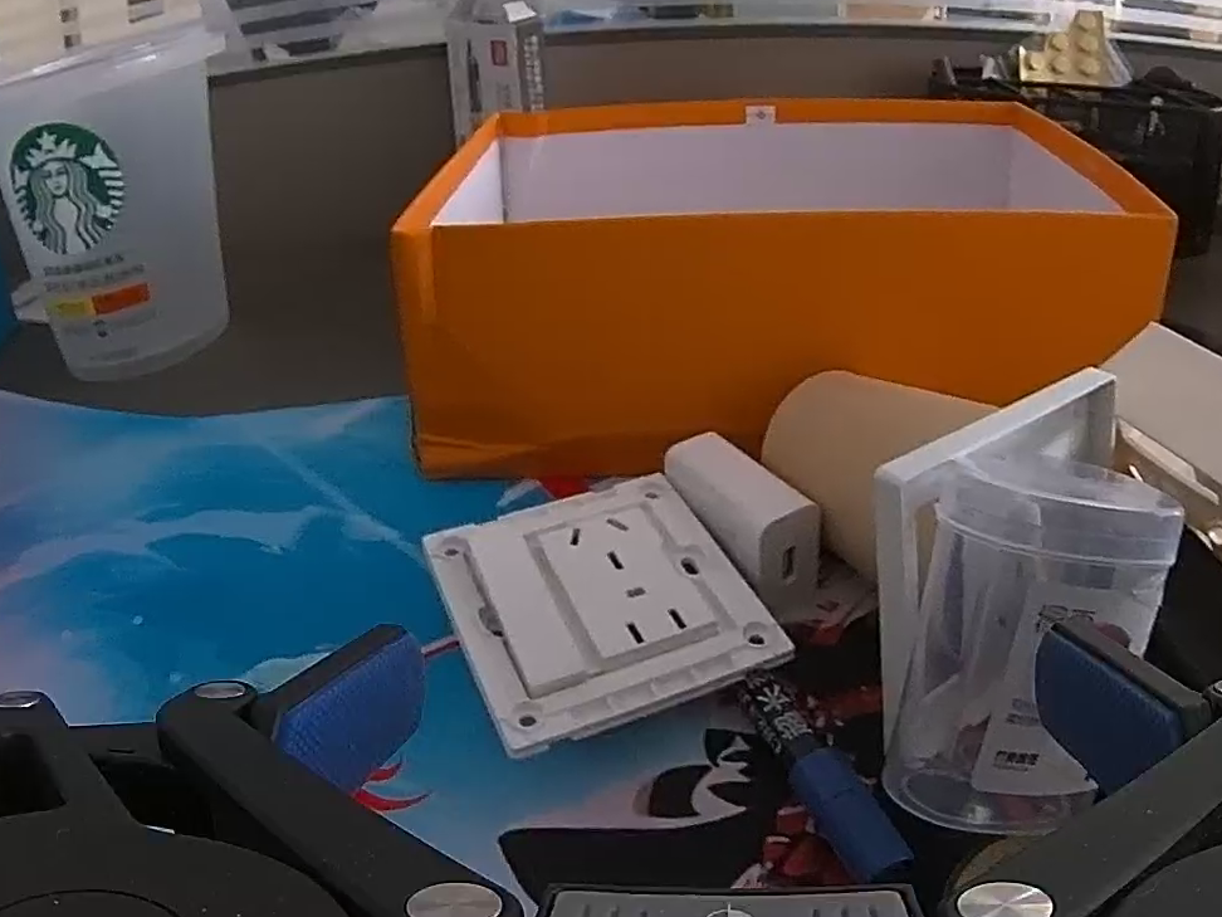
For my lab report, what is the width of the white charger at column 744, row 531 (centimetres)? To fit around the white charger at column 744, row 531, the fingers should spread 2.7 centimetres.
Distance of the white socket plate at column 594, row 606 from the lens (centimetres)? The white socket plate at column 594, row 606 sits 24.9 centimetres from the camera.
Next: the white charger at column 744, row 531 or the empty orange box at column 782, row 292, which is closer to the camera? The white charger at column 744, row 531 and the empty orange box at column 782, row 292 differ in depth, and the closer of them is the white charger.
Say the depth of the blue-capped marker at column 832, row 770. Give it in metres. The distance between the lens and the blue-capped marker at column 832, row 770 is 0.216 metres.
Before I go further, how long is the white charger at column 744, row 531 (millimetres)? The object referred to as the white charger at column 744, row 531 is roughly 61 millimetres long.
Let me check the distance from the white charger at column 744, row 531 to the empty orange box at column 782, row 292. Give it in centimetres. The distance separating the white charger at column 744, row 531 and the empty orange box at column 782, row 292 is roughly 8.8 centimetres.
